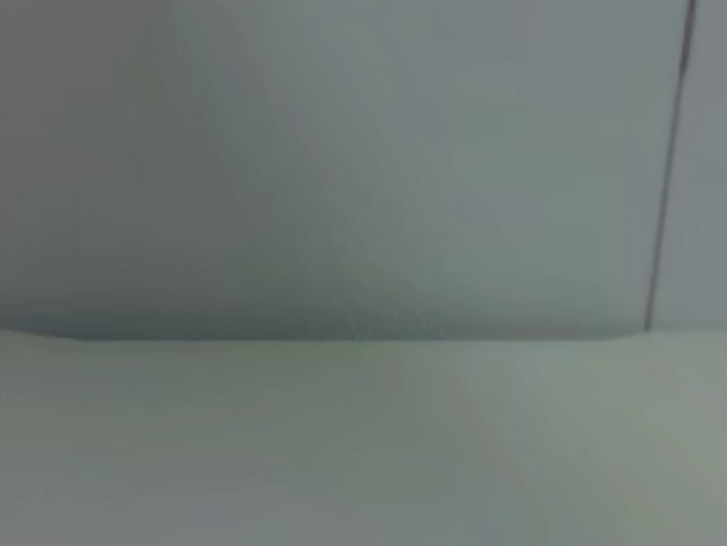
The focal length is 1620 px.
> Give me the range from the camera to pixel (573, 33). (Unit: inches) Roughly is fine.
37 inches
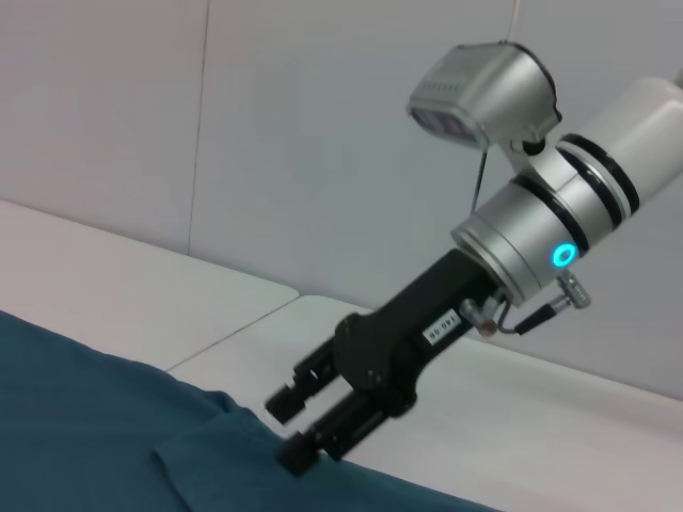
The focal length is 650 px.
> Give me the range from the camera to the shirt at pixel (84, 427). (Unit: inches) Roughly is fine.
19 inches
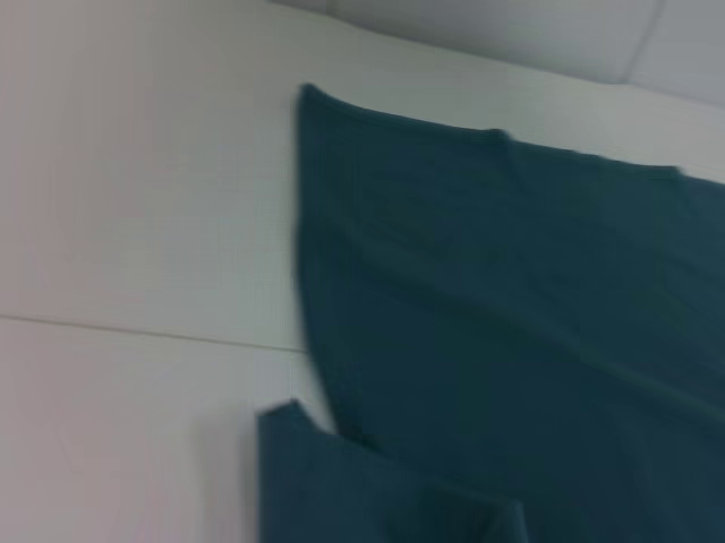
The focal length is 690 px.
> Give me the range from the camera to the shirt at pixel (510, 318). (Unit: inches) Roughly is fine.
16 inches
